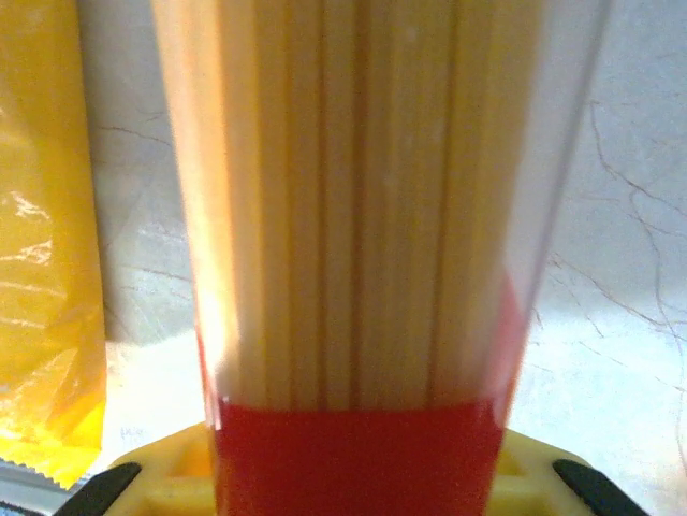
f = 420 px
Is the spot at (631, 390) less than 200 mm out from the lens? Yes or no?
yes

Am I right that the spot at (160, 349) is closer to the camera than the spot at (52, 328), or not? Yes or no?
no

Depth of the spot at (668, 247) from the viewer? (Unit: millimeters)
104 mm, roughly.

